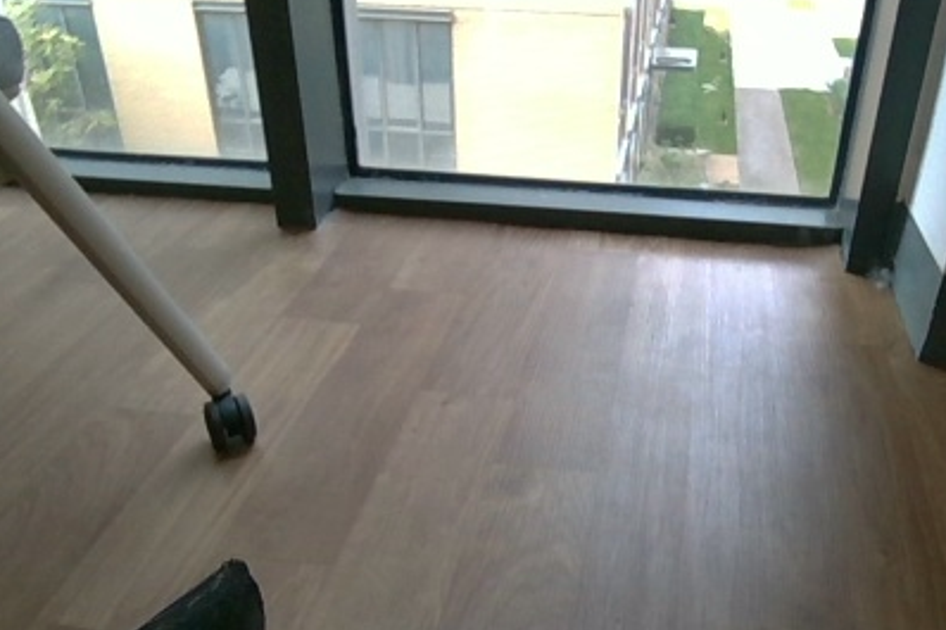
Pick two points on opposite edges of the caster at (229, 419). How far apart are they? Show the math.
True size ≈ 5.8 cm
Edges: (222, 396), (240, 453)
Size in pixels = √((240 - 222)² + (453 - 396)²) = 60 px
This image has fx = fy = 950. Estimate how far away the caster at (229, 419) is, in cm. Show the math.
Depth = focal length × true size / size in pixels = 950 × 5.8 / 60 = 91.8 cm
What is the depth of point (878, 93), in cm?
124.7
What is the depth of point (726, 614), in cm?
75.6
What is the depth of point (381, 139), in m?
1.64
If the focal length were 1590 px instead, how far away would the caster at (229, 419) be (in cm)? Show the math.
Depth = focal length × true size / size in pixels = 1590 × 5.8 / 60 = 153.7 cm
